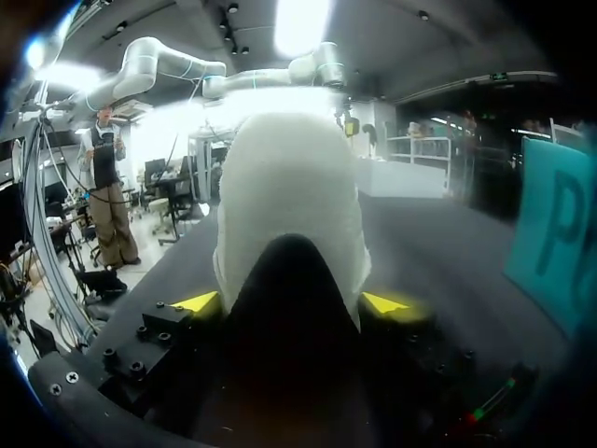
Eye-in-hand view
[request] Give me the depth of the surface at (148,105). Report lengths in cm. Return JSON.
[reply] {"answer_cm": 320.1}
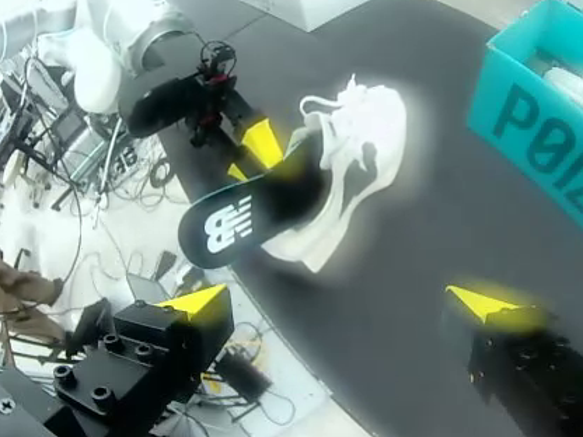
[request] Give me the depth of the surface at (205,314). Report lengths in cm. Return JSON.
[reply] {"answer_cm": 9.5}
